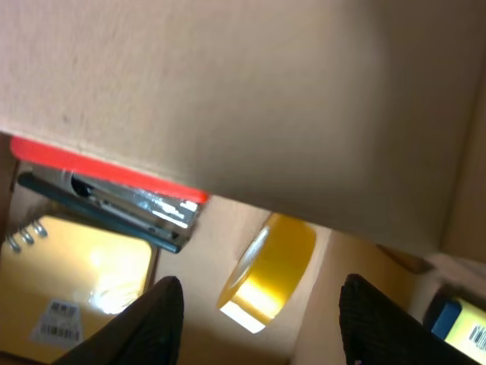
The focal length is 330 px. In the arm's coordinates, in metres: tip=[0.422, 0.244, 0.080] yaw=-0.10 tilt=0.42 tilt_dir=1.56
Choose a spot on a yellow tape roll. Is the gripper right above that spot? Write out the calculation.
Yellow tape roll: pixel (273, 263)
Spot straight below the gripper: (262, 264)
Gap right in the picture ≈ 0.005 m
Gap up in the picture ≈ 0.000 m
Picture right, in the arm's axes = (cos(yaw), sin(yaw)) = (cos(-0.10), sin(-0.10)) = (0.995, -0.100)
Picture up, in the arm's axes = (-sin(yaw), cos(yaw)) = (0.100, 0.995)
Move = gap right · picture right + gap up · picture up = 0.005 · (0.995, -0.100) + 0.000 · (0.100, 0.995) = (0.005, -0.001) m
New position = tip + move = (0.422, 0.244) + (0.005, -0.001) = (0.427, 0.243) m
Distance to move = √(0.005² + (-0.001)²) = 0.005 m
Lined up (within 0.02 m)? 0.005 < 0.02, so yes
